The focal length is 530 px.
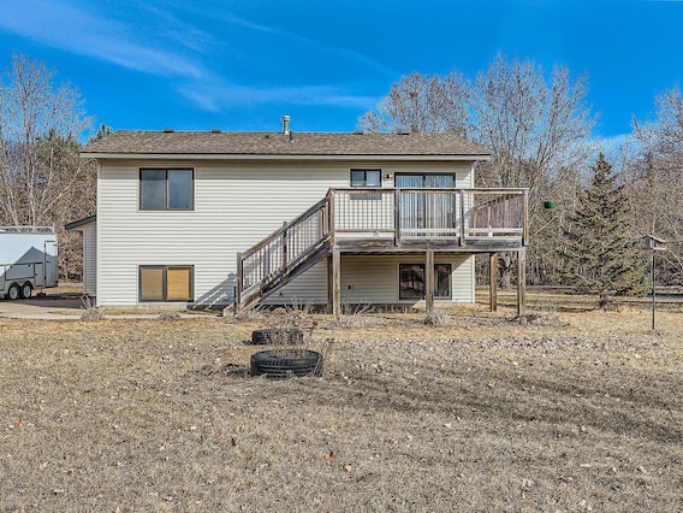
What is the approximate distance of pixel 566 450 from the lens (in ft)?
13.9

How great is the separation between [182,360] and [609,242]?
14136 mm

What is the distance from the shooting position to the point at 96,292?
15.0 m

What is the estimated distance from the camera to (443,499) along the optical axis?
3368 millimetres

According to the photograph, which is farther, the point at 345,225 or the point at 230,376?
the point at 345,225

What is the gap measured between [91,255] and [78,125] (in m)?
18.2

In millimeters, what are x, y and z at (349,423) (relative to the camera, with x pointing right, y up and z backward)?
(72, -1548, -4922)

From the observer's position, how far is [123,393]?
6.00 meters

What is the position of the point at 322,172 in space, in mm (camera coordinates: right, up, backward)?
(-546, 2447, -15504)

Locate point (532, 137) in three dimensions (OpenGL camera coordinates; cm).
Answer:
(952, 592, -2652)

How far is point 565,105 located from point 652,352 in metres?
20.7

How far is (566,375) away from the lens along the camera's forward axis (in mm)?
6860

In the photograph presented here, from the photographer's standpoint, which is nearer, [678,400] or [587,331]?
[678,400]

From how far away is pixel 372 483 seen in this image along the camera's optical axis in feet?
11.9

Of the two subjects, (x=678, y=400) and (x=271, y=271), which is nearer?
(x=678, y=400)

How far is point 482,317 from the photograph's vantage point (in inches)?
527

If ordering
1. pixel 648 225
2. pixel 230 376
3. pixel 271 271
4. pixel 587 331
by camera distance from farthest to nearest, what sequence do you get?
pixel 648 225
pixel 271 271
pixel 587 331
pixel 230 376

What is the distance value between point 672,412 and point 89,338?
9169 mm

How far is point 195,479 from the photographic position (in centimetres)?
367

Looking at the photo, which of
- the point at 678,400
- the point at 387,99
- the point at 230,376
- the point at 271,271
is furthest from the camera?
the point at 387,99

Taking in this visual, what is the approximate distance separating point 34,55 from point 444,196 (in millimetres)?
25498

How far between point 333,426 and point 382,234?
10.4 m

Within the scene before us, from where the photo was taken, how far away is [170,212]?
49.7 feet
